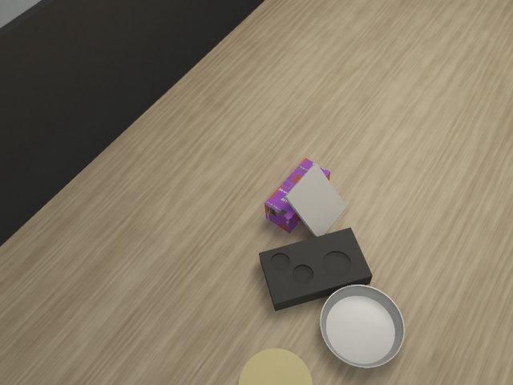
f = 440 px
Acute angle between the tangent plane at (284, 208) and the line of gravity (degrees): 90°
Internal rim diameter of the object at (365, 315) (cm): 11 centimeters
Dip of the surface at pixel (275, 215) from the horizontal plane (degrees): 89°
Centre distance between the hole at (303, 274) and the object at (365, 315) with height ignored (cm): 11 centimeters
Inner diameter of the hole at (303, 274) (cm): 3 centimeters
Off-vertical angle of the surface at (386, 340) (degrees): 90°
